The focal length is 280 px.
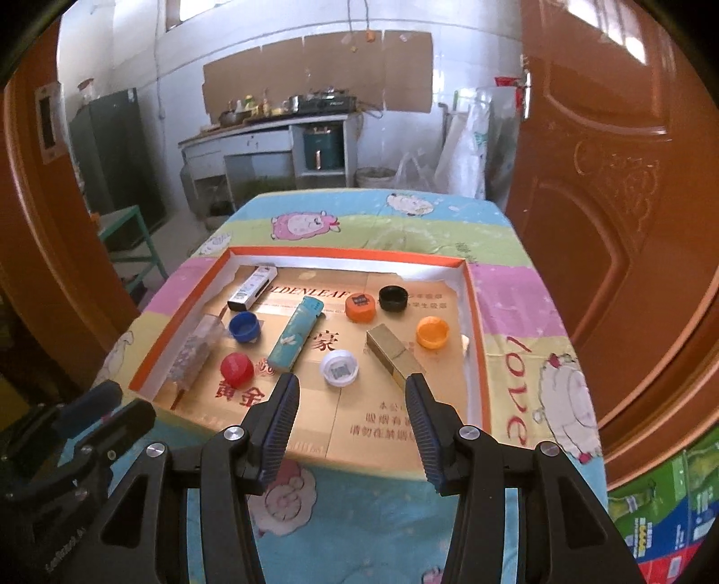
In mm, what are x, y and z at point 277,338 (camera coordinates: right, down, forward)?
(-73, 30, 259)

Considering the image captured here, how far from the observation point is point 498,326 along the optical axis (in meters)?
0.264

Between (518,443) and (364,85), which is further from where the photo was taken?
(364,85)

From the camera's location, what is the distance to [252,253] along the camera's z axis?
1.115 ft

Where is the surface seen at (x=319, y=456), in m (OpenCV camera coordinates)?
(-0.025, 0.107, 0.179)

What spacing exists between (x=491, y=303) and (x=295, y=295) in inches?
8.79

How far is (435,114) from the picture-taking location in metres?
1.556

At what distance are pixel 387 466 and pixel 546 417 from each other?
145 mm

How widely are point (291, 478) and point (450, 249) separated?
1.128 ft

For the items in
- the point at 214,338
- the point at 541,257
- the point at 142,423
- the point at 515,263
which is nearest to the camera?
the point at 142,423

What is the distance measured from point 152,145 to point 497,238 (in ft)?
9.837

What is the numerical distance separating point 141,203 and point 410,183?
7.913 ft

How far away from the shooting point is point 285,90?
1.553 meters

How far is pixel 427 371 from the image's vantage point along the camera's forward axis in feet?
0.743

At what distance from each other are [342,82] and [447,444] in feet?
7.108

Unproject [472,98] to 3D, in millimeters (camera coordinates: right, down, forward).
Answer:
(841, -1486, 1421)

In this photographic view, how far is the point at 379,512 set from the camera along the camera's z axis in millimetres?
148

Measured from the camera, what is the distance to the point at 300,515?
0.482 feet

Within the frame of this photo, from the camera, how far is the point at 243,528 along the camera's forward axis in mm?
45

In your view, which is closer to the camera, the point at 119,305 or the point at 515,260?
the point at 119,305

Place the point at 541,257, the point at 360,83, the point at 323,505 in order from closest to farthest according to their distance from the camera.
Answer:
the point at 323,505, the point at 541,257, the point at 360,83

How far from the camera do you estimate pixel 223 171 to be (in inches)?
61.98
